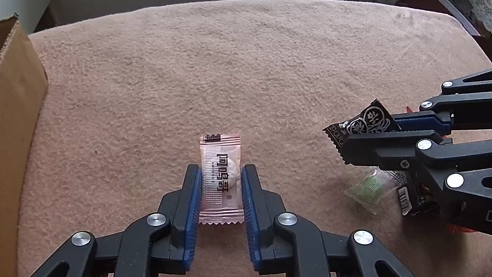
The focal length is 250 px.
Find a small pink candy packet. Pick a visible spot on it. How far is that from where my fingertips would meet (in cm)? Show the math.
Where the fingertips would meet: pixel (221, 173), depth ≈ 13.1 cm
Small pink candy packet: pixel (222, 207), depth ≈ 11.1 cm
Forward = object depth − fingertip depth = 11.1 − 13.1 = -2.0 cm
Right of the fingertips ≈ 0.1 cm
Down from the fingertips ≈ 1.2 cm
Straight-line distance = √(forward² + right² + down²) = √((-2.0)² + 0.1² + 1.2²) = 2.3 cm
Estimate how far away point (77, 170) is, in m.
0.128
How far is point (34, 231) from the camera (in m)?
0.101
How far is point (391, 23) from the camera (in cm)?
25.0
